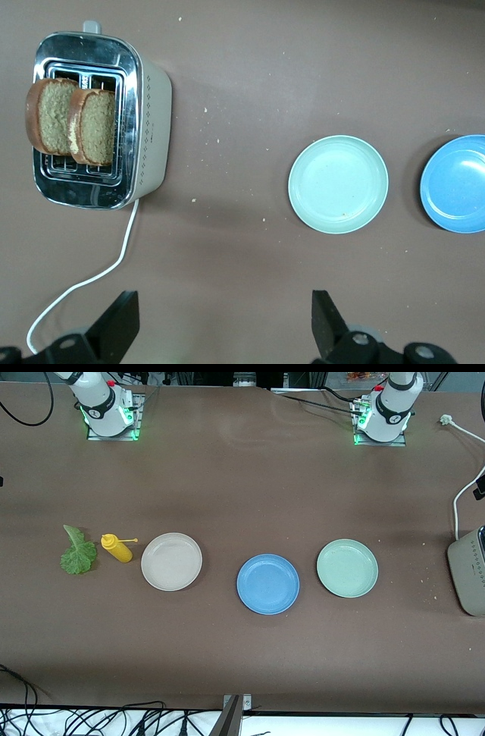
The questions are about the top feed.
in gripper frame, up/down to the toaster at [148, 129] in inches? Positive means down.
Answer: -4.8
For alignment with the toaster at [148, 129], would you move the gripper left or right?
Answer: left
